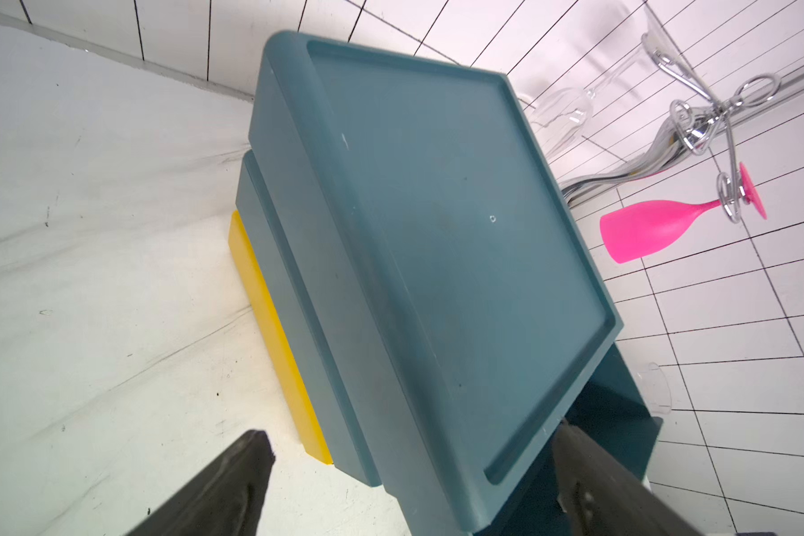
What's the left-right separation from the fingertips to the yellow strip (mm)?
Left: 67 mm.
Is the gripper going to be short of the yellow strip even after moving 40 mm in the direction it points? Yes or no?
Yes.
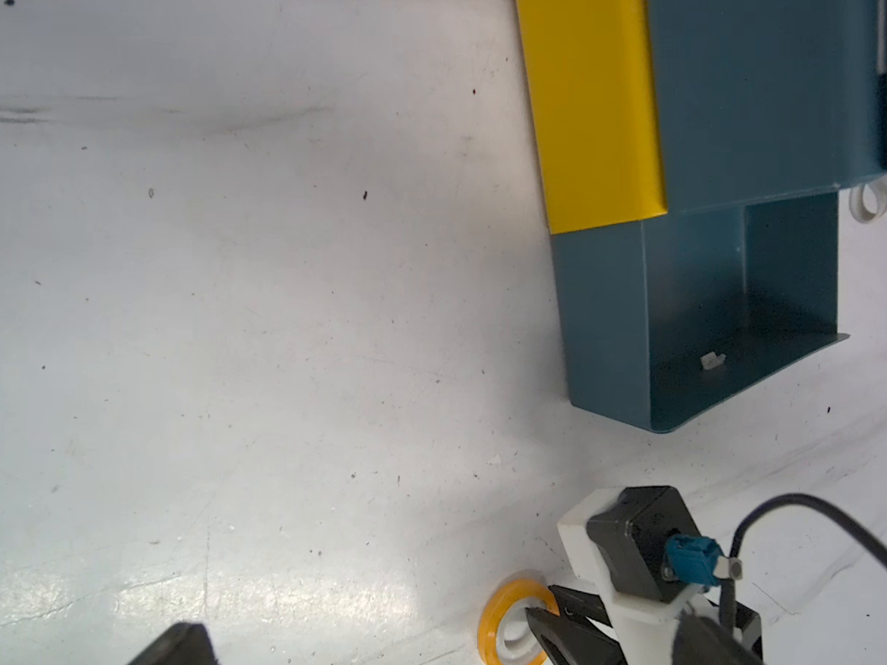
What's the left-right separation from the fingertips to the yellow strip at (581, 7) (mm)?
Right: 70 mm.
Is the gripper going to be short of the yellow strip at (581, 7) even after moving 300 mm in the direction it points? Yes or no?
No.
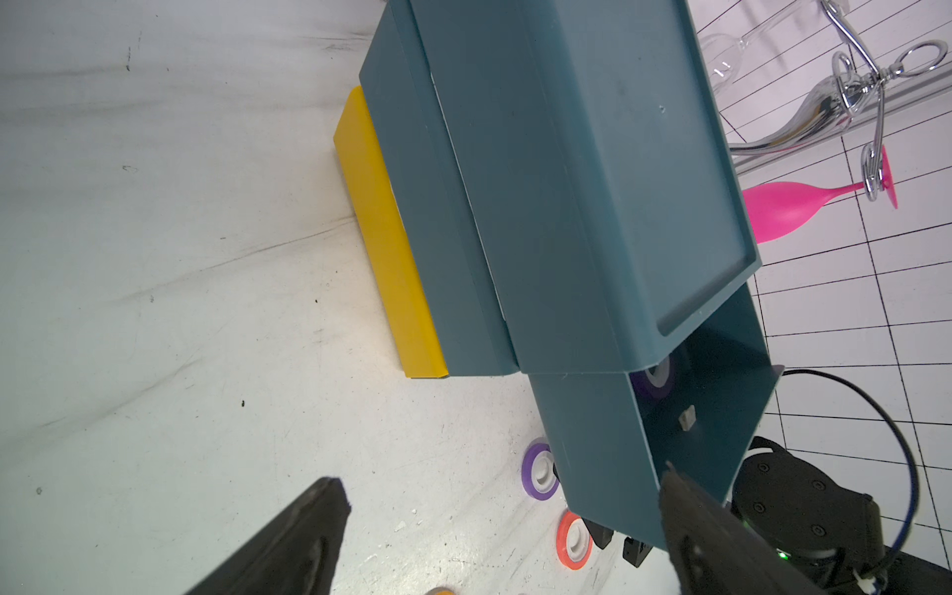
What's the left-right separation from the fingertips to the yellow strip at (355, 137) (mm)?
Left: 97 mm.
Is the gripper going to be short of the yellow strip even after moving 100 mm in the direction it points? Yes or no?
Yes.
